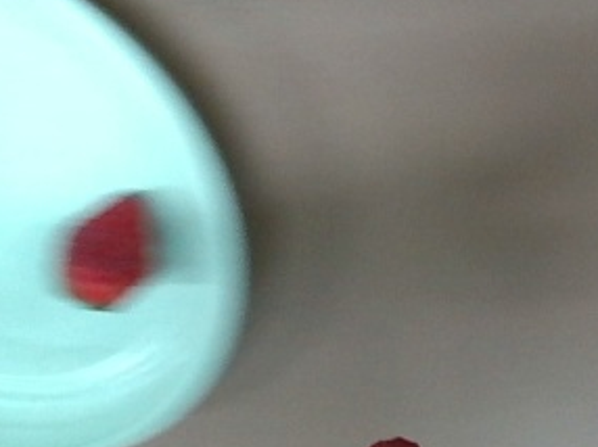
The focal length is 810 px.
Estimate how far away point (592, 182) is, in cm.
26.0
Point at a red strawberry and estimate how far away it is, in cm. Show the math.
Pixel: (109, 253)
Edges: (68, 289), (151, 216)
Size in the image = √((151 - 68)² + (289 - 216)²) = 111 px
Actual size ≈ 3.5 cm
Distance = focal length × actual size / size in the image = 810 × 3.5 / 111 = 25.5 cm
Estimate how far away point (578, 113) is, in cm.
25.0
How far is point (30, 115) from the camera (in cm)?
26.2
